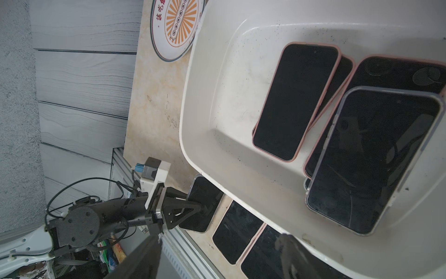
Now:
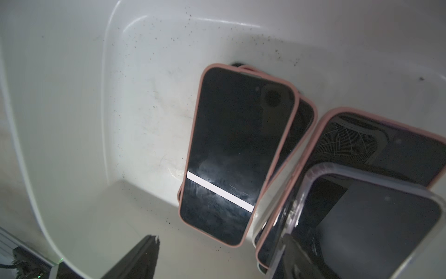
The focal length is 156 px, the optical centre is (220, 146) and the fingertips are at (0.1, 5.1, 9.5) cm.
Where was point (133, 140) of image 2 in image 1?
[228, 102]
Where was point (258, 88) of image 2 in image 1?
[316, 51]
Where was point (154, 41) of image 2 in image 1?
[255, 41]
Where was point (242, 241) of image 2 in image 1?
[294, 156]
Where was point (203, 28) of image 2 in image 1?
[285, 30]
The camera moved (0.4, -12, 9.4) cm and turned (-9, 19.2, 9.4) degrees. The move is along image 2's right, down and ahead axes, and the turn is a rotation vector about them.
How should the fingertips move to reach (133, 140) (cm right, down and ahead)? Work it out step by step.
In image 1: (228, 102)
Lens distortion: small
Without the rotation = (228, 102) rotated by (9, -19.2, -9.4) degrees = (163, 75)
Disparity in y = 75 - 140 = -65 px
Pixels from centre = 75 - 146 = -71 px
Depth = (focal length * move down - pixels from centre * move ahead) / disparity = (156 * (-12) - (-71) * 9.4) / (-65) = (-1872 - (-667.4)) / (-65) = -1204.6 / (-65) = 18.5 cm
Right of the camera = (x - centre x) * depth / focal length = (133 - 220) * 18.5 / 156 = -10.3 cm
Down from the camera = (y - centre y) * depth / focal length = (140 - 146) * 18.5 / 156 = -0.7 cm
From the fingertips = (right, down, depth) - fingertips = (-10.3, -0.7, 18.5) - (0.1, 5.1, 9.5) = (-10.4, -5.8, 9.0) cm
Between the fingers? no
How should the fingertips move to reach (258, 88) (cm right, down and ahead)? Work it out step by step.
In image 1: (316, 51)
Lens distortion: small, but non-square pixels can throw off triangulation
Depth: about 10.8 cm
Right of the camera: about 2.6 cm
Down from the camera: about -3.8 cm
From the fingertips = (right, down, depth) - fingertips = (2.6, -3.8, 10.8) - (0.1, 5.1, 9.5) = (2.5, -8.9, 1.3) cm
Between the fingers? no
